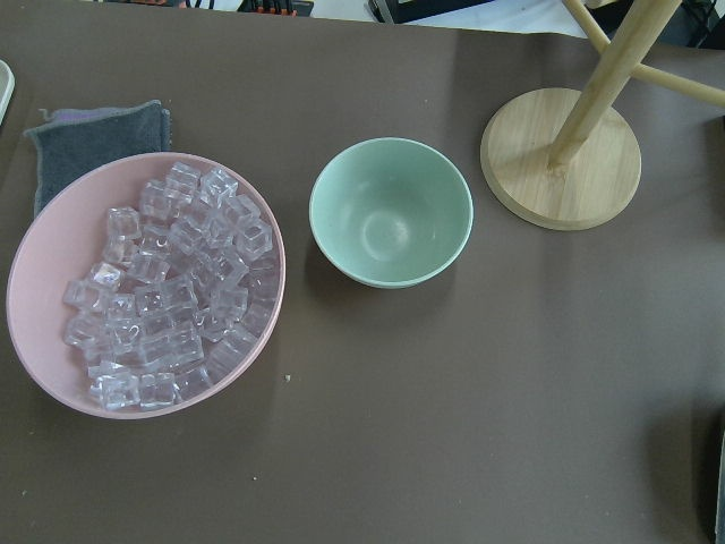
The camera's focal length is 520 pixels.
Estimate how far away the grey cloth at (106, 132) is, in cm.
49.7
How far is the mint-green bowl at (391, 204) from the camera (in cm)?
44.3
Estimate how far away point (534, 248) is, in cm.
47.9
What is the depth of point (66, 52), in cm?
55.7
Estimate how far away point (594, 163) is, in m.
0.49
